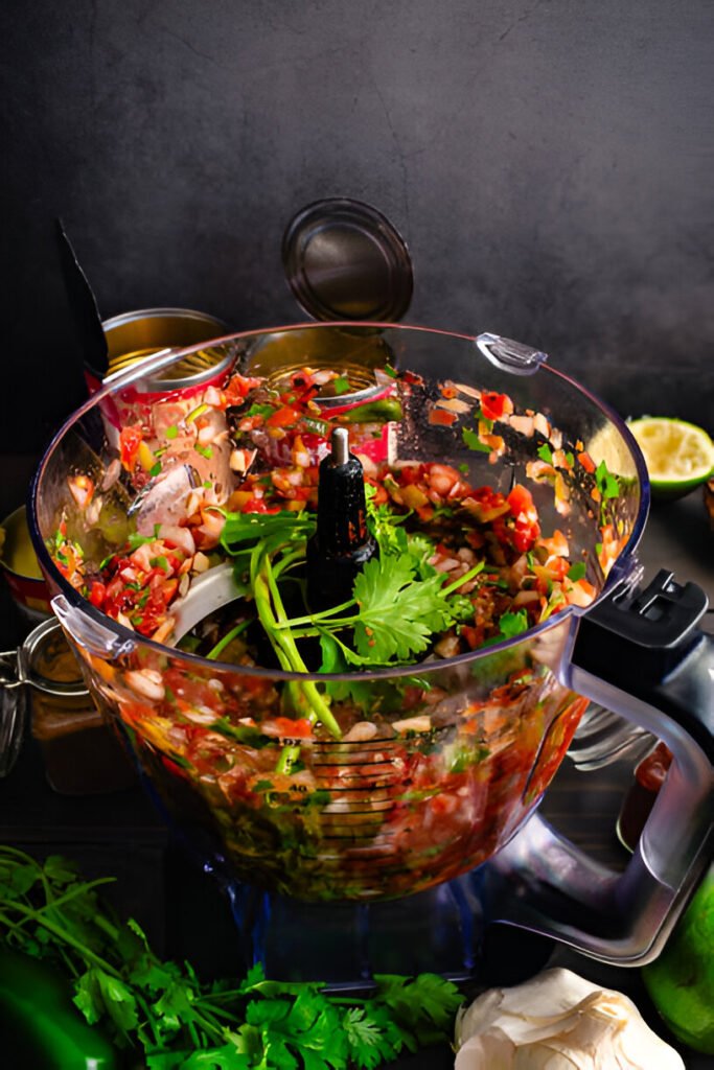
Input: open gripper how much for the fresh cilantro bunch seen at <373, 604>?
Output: Approx. 9.5 cm.
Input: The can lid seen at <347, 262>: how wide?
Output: Approx. 7.2 cm.
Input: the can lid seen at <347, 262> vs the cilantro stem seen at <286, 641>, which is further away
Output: The can lid.
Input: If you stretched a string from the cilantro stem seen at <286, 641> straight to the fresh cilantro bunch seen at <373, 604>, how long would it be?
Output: Approx. 3.6 cm.
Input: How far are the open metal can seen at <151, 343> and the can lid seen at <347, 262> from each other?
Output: Approx. 10.7 cm.
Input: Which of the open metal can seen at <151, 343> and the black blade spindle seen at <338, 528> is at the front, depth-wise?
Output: The black blade spindle.
